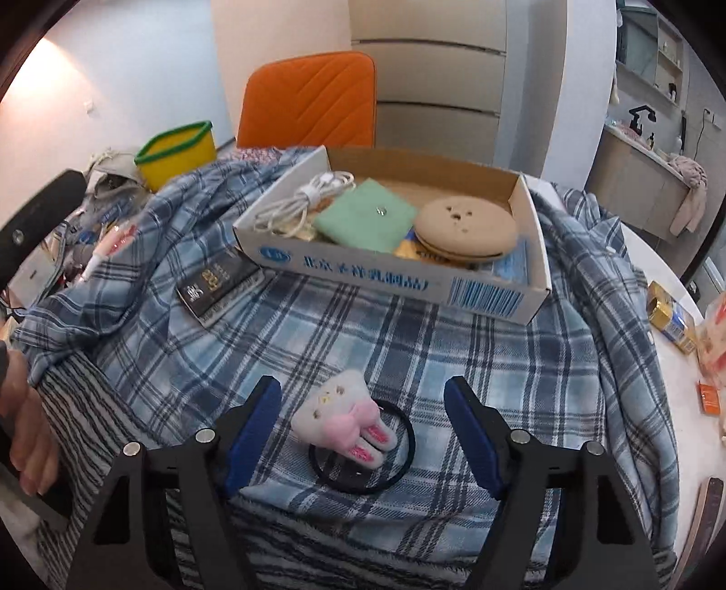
Which sits in front relative to the camera, the green pouch near [365, 216] or the black pack near [218, 286]?
[A] the black pack [B] the green pouch
A
So how far away from us is the round tan pouch near [468, 225] in this picture?
[A] 89 millimeters [B] 188 millimeters
B
Camera-to-blue plaid blanket near [363, 336] range?
[A] 301 millimeters [B] 184 millimeters
B
